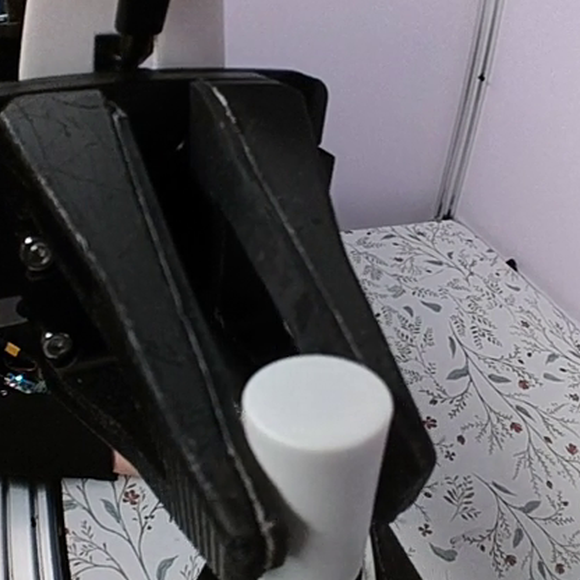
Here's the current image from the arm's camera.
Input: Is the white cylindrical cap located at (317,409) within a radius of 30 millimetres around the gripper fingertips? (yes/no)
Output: No
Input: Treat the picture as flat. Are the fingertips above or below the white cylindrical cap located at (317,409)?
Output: Below
